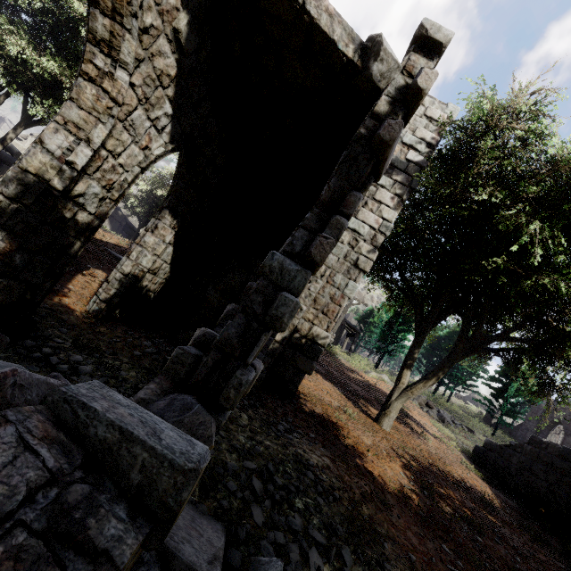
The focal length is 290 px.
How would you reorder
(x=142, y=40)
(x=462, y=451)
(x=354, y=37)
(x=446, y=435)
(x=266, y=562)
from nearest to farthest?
1. (x=266, y=562)
2. (x=142, y=40)
3. (x=354, y=37)
4. (x=462, y=451)
5. (x=446, y=435)

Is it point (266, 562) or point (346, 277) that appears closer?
point (266, 562)

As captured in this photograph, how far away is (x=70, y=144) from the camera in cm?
342

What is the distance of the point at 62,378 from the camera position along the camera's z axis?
2.89 meters

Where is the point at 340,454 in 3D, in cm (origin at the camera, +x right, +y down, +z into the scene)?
(106, 325, 550)

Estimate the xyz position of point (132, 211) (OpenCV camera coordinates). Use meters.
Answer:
(-13.23, -6.44, 24.69)

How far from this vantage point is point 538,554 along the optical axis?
21.3 feet

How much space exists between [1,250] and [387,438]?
9.29 metres

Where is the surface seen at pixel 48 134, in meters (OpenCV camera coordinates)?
(-2.75, -1.76, 3.31)

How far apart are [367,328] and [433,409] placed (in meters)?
27.4

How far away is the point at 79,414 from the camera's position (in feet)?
4.42

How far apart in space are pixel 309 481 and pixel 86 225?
5088mm

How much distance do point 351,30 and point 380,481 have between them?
747cm

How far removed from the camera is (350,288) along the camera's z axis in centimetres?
809

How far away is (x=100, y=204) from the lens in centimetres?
429

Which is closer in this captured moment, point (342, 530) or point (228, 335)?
point (228, 335)

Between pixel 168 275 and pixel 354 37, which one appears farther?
pixel 168 275

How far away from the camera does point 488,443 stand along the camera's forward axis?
12773mm

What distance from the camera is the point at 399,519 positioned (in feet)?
15.5

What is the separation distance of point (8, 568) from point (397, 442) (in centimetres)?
952

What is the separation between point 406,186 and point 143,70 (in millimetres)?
7444

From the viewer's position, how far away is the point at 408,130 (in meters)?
9.05

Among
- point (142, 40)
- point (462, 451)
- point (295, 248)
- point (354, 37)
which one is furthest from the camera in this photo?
point (462, 451)
